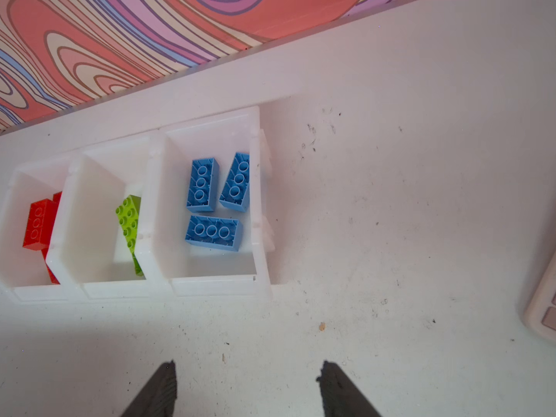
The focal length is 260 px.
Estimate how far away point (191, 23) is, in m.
0.41
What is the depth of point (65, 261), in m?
0.30
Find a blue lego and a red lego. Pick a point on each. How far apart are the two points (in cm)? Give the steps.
Blue lego: pixel (216, 233), depth ≈ 29.7 cm
Red lego: pixel (42, 215), depth ≈ 36.6 cm
Difference across the image ≈ 25.5 cm
Depth difference = 36.6 - 29.7 = 6.9 cm
Total distance = √(difference across the image² + depth difference²) = √(25.5² + 6.9²) = 26.4 cm
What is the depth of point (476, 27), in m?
0.31
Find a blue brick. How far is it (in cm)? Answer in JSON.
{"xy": [203, 177], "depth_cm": 33.1}
